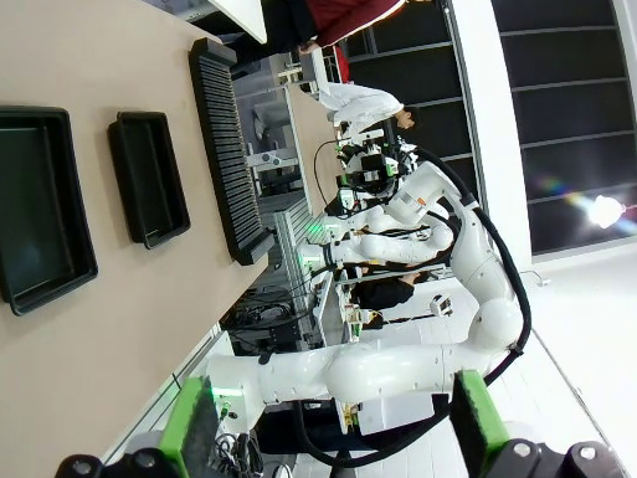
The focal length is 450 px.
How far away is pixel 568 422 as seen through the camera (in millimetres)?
2831

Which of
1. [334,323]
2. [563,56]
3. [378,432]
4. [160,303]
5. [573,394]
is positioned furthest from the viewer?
[563,56]

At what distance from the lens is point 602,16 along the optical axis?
4275 mm

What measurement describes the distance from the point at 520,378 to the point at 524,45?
3.68 m

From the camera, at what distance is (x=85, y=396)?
1.474 ft

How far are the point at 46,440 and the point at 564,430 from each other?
3.41 meters

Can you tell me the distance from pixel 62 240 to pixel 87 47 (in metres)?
0.31

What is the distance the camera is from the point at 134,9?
0.71 meters

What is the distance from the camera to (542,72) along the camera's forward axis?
15.070ft

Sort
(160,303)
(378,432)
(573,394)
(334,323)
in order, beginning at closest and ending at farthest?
(160,303), (378,432), (334,323), (573,394)

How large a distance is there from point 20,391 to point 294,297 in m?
1.61

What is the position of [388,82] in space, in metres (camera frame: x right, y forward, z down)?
(0.802, 4.981, -1.817)

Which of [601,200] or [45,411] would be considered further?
[601,200]

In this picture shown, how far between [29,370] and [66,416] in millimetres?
72

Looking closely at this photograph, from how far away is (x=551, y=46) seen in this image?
177.08 inches

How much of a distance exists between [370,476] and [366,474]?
0.105ft

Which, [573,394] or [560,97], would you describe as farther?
[560,97]

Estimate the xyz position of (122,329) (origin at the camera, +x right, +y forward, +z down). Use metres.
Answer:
(-0.269, 0.570, 0.123)

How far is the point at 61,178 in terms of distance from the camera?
44.4 centimetres

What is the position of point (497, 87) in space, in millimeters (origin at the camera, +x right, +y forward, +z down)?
(2049, 4713, -1749)

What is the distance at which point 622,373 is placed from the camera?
9.874 ft

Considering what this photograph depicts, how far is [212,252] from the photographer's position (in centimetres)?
90.9

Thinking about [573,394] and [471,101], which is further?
[471,101]
